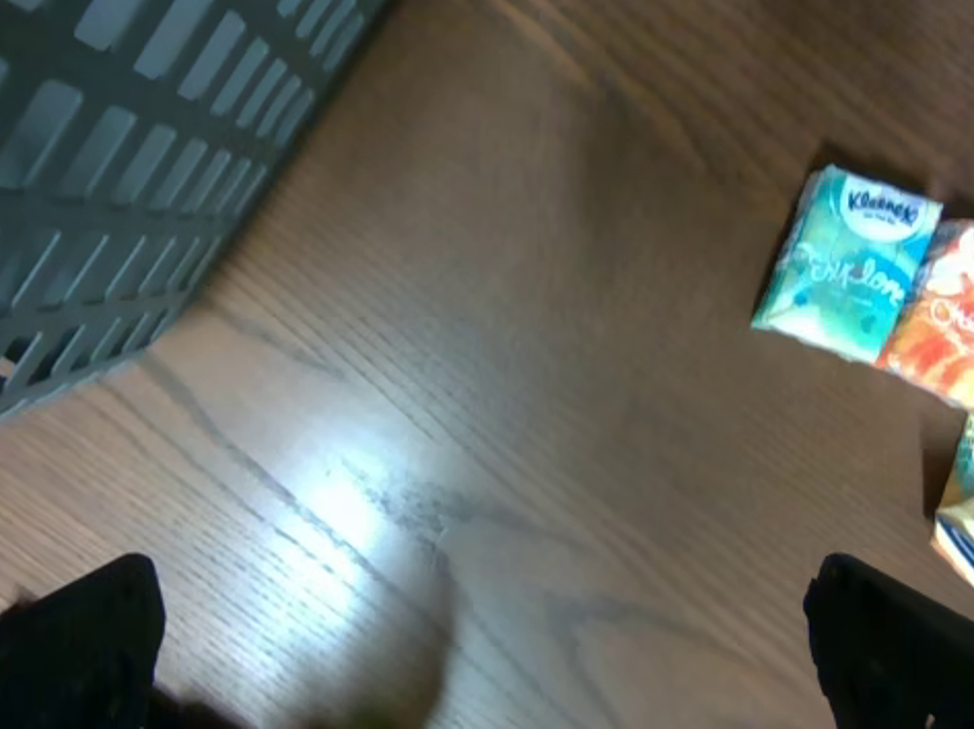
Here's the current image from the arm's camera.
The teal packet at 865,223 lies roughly 26.6 centimetres from the fingertips.
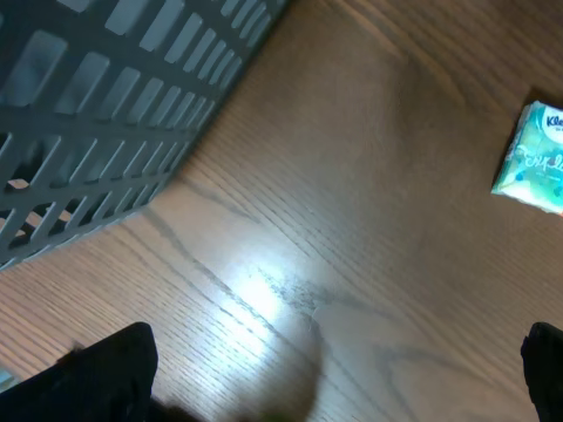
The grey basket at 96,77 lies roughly 14.1 centimetres from the fingertips.
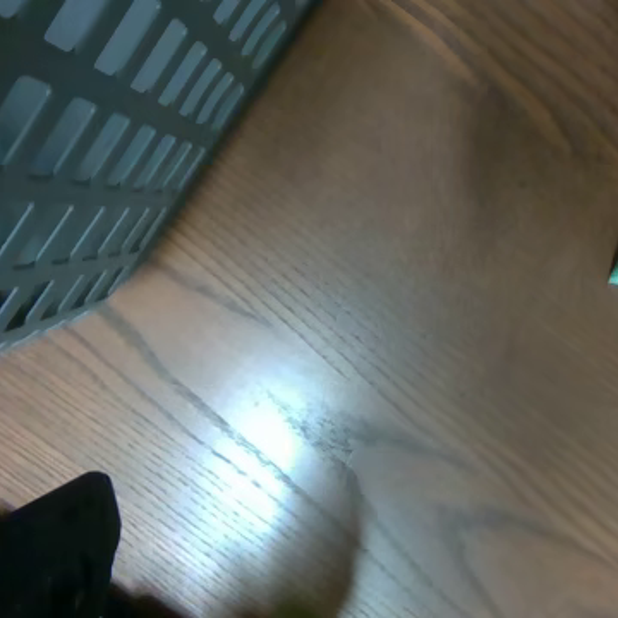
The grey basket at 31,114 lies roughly 14.1 centimetres from the fingertips.
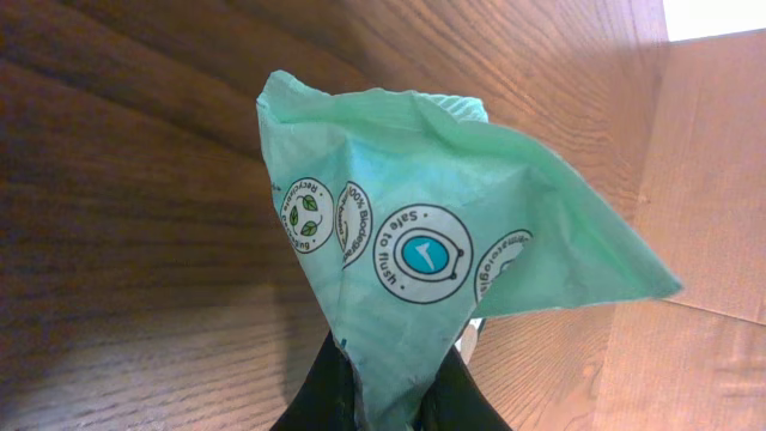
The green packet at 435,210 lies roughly 4.6 centimetres from the fingertips.
